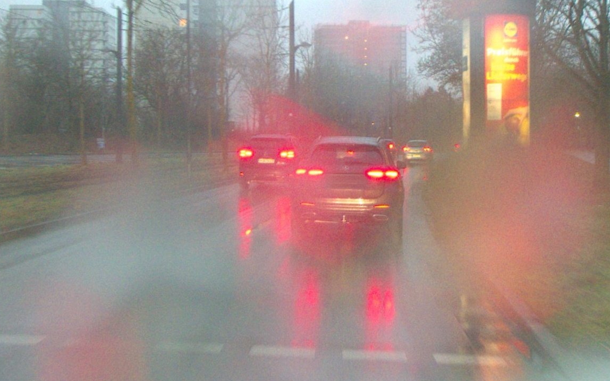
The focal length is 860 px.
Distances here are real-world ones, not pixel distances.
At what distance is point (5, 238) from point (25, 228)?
65cm

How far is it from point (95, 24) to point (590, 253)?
36728mm

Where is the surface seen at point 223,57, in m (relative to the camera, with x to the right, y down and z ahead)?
(-3.08, -4.83, 32.54)

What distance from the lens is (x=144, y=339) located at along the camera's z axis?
696 cm

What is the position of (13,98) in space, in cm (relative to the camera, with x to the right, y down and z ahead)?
(-2262, -684, 6681)

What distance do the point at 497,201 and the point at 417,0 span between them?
55.9ft

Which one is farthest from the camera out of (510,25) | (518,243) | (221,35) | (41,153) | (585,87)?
(41,153)

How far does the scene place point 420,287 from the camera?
13.0 meters

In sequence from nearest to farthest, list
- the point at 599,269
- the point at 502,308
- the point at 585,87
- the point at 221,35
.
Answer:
the point at 502,308 → the point at 599,269 → the point at 585,87 → the point at 221,35

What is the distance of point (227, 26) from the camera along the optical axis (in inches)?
1281

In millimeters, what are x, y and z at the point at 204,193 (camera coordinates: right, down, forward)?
(-2905, 64, 24913)

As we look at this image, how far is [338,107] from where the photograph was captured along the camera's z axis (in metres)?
13.2

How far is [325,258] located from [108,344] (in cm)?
663

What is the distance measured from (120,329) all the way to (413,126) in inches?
272

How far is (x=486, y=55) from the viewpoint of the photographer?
17981mm

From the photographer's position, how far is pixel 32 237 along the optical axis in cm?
1353

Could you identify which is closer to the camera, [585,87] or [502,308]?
[502,308]

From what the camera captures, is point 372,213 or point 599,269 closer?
point 599,269

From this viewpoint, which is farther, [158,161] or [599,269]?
[158,161]

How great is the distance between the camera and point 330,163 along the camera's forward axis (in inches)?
518

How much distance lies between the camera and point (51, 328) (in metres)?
7.17

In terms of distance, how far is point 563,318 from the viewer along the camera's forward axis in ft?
25.1

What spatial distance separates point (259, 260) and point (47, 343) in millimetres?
6555
